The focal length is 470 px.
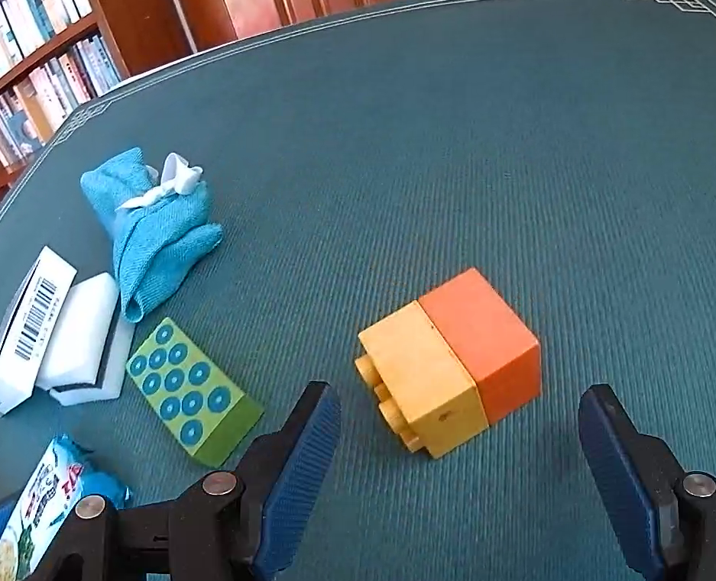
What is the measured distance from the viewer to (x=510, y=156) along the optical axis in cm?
20.1

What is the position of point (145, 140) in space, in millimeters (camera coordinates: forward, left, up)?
(351, 183, 119)

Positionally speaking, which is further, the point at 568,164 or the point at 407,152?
the point at 407,152

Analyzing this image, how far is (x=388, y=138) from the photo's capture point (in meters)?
0.238

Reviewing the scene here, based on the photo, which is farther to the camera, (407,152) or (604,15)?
(604,15)

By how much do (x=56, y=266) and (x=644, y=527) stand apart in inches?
8.87

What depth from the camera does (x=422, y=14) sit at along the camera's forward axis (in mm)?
348

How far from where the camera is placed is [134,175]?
9.19 inches

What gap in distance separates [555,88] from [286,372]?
0.204m

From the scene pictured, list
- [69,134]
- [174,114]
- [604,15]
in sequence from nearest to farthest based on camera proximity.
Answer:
1. [604,15]
2. [174,114]
3. [69,134]

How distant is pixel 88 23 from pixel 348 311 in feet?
3.156

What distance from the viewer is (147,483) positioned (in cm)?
15.7

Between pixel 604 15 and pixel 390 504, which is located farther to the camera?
pixel 604 15

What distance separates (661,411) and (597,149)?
0.128 m

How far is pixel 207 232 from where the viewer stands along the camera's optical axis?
209 mm

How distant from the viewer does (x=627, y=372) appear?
0.125 m

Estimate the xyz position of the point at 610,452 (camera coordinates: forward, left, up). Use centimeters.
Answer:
(8.3, -5.1, -3.5)

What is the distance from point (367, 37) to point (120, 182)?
230mm

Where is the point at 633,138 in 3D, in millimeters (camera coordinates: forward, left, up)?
(185, -127, 72)

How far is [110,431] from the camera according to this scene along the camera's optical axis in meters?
0.178

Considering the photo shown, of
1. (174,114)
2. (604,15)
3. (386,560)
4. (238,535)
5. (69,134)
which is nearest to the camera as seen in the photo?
(238,535)

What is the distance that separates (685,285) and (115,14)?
1.015 meters

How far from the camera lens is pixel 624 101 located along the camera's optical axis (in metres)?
0.204
